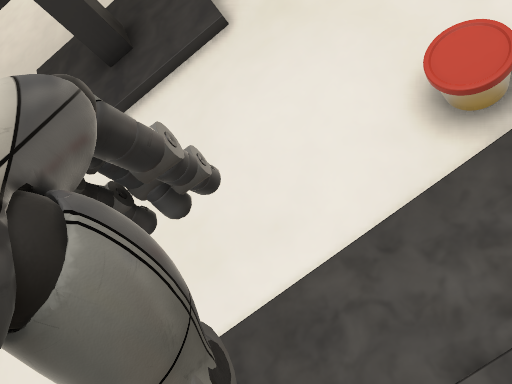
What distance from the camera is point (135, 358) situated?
9.0cm

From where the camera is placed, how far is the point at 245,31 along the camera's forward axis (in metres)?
0.700

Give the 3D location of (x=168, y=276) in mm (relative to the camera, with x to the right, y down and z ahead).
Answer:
(-17, 17, 96)

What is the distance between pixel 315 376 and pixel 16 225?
15.75 inches

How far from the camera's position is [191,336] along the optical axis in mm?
101

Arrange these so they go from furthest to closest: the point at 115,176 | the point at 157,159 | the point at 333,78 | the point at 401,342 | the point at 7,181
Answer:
the point at 333,78
the point at 401,342
the point at 115,176
the point at 157,159
the point at 7,181

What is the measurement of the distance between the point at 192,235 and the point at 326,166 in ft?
0.590

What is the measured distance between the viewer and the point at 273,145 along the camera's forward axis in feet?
1.909

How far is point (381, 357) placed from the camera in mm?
414

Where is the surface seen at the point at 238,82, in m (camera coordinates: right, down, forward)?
(-0.024, -0.148, 0.660)

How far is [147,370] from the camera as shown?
0.305 ft

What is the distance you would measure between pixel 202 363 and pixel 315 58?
55.0cm

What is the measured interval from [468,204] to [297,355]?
206 mm

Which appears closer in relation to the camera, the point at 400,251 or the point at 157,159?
the point at 157,159

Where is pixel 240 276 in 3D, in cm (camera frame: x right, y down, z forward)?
(-1.7, 9.1, 52.5)

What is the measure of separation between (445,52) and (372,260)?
0.208 meters

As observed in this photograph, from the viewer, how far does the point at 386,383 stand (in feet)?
1.323

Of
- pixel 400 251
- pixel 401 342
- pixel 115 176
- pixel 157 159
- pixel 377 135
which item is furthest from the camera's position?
pixel 377 135

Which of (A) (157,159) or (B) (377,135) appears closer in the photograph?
(A) (157,159)

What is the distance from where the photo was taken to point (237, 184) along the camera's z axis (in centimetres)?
58.3

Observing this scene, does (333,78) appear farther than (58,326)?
Yes

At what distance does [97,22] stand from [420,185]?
1.771 feet

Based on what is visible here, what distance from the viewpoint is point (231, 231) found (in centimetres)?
55.7
